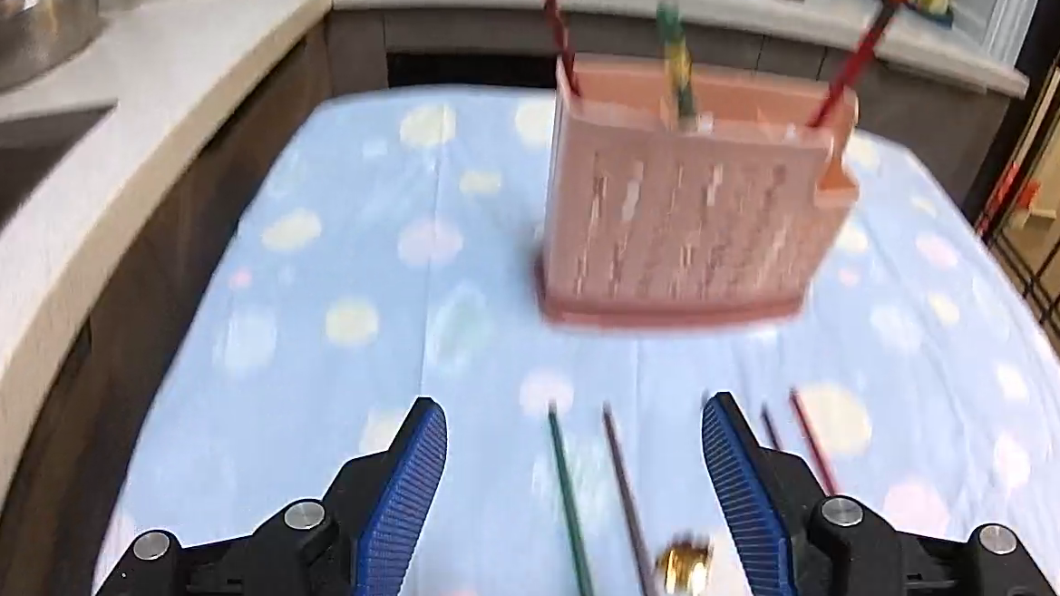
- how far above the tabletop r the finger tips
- roughly 14.6 centimeters
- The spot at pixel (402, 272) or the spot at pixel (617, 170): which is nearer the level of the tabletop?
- the spot at pixel (402, 272)
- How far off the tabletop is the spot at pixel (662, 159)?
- roughly 12.3 centimeters
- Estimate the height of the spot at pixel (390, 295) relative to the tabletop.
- roughly 0.0 centimeters
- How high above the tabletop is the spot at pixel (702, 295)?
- roughly 2.8 centimeters
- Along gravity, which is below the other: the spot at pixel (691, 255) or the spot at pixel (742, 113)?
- the spot at pixel (691, 255)
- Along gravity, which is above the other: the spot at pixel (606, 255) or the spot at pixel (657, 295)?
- the spot at pixel (606, 255)
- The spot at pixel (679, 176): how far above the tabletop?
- roughly 11.4 centimeters
